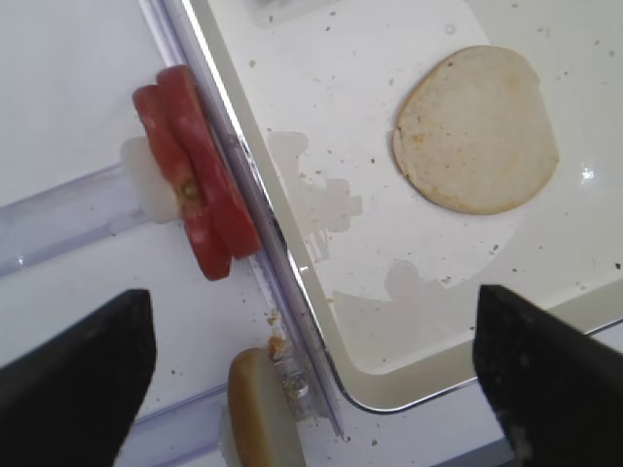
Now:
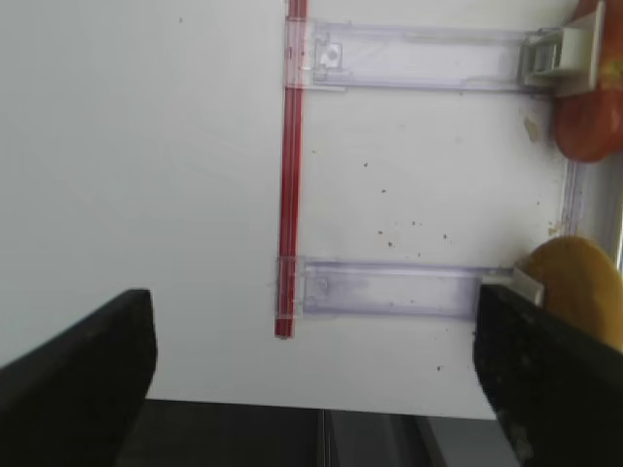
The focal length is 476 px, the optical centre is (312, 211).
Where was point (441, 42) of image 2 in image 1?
[64, 198]
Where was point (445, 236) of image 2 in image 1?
[173, 372]
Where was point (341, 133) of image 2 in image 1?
[13, 324]
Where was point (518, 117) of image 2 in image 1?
[180, 233]
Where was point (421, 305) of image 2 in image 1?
[184, 444]
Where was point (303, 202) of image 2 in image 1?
hidden
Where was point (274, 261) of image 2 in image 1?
out of view
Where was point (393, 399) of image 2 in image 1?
out of view
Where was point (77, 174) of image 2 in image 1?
out of view
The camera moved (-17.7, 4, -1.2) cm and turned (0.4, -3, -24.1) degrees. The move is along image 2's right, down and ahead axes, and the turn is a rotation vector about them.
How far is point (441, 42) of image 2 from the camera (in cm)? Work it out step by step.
Match in image 1: (64, 198)
Lens distortion: small
Corrected for the turn = (64, 198) rotated by (-0.4, 3, 24.1) degrees = (120, 109)
Shift in x = 120 - 441 = -321 px
Pixels from centre = 120 - 312 = -192 px
Depth = (focal length * move right - pixels from centre * move ahead) / shift = (476 * (-17.7) - (-192) * (-1.2)) / (-321) = (-8425.2 - 230.4) / (-321) = -8655.6 / (-321) = 27.0 cm
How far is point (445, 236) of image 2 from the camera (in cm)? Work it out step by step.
Match in image 1: (173, 372)
Lens distortion: small
Corrected for the turn = (173, 372) rotated by (-0.4, 3, 24.1) degrees = (146, 308)
Shift in x = 146 - 445 = -299 px
Pixels from centre = 146 - 312 = -166 px
Depth = (focal length * move right - pixels from centre * move ahead) / shift = (476 * (-17.7) - (-166) * (-1.2)) / (-299) = (-8425.2 - 199.2) / (-299) = -8624.4 / (-299) = 28.8 cm
